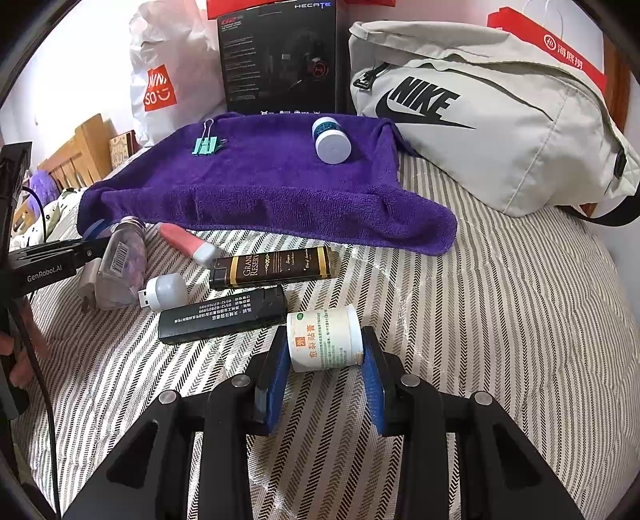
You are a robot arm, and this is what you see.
Camera distance of the brown bar seen at (271, 267)?
146 mm.
Determine the distance from the small white jar seen at (324, 340) to the brown bar seen at (271, 267).
64 mm.
Find the depth of point (214, 209).
165 mm.
How far away from the viewer does point (383, 205) sit?
142 mm.
Camera-to-point (259, 139) range?
299 mm.
distance camera the pink tube seen at (187, 242)
161 mm.
What's the as-the-crow-flies distance from the black lighter seen at (221, 315) to the white USB light seen at (164, 292)?
41 mm.
i need the depth for the grey Nike bag seen at (479, 120)
164 mm.
